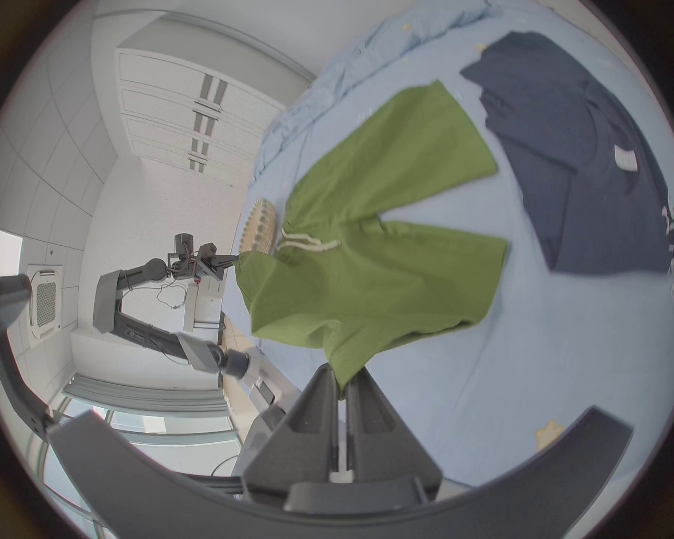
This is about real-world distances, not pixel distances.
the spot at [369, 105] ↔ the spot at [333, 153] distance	0.168 m
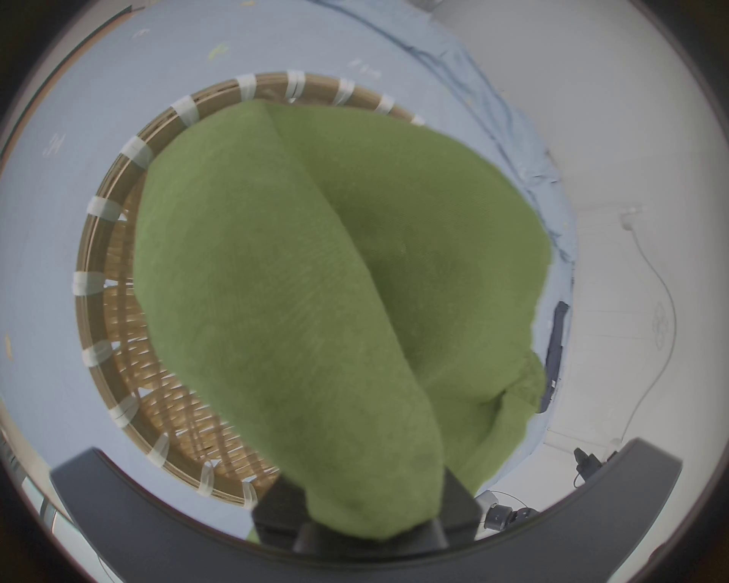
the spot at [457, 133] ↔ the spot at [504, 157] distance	0.227 m
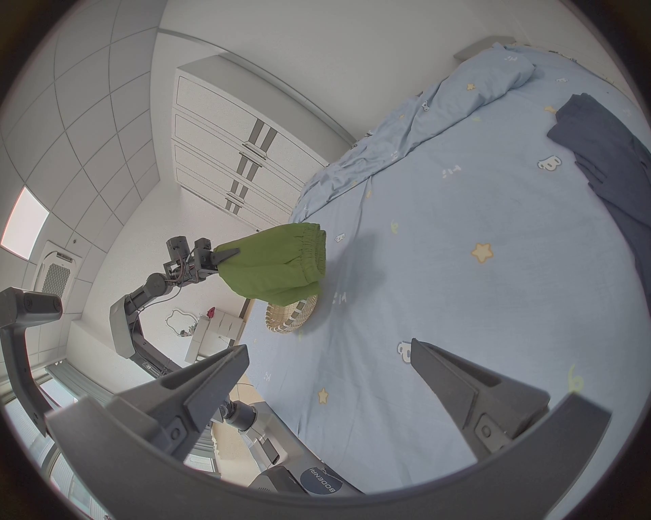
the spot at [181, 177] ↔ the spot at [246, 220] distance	1.058 m
